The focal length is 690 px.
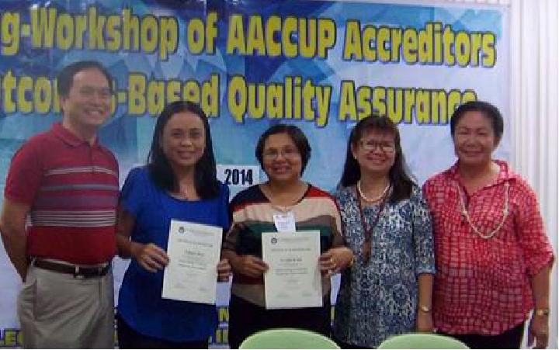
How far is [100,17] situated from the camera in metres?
3.58

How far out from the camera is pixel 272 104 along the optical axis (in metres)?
3.72

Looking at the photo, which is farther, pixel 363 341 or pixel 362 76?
pixel 362 76

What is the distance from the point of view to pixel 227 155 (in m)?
3.69

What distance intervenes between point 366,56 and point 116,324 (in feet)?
6.37

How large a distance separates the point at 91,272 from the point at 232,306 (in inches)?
26.4

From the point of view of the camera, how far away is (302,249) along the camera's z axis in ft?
10.3

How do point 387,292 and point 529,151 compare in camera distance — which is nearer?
point 387,292

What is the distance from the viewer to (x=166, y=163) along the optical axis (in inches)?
126

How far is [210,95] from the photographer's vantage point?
3.68 metres

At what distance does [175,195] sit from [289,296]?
2.27ft

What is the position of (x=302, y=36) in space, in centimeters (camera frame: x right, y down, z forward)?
(13, -76, 376)

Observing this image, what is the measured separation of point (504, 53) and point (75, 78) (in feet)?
7.82

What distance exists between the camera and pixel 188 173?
3219mm

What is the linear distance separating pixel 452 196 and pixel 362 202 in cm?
43

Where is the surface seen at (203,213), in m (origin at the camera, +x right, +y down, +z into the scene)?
(-0.35, 0.17, 3.15)

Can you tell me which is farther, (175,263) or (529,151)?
(529,151)

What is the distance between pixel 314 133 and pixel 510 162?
1170 millimetres

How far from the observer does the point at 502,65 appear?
13.0 ft

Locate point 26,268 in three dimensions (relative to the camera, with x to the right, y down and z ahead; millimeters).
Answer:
(-1184, 440, 3217)

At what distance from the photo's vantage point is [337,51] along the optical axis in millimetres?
3787
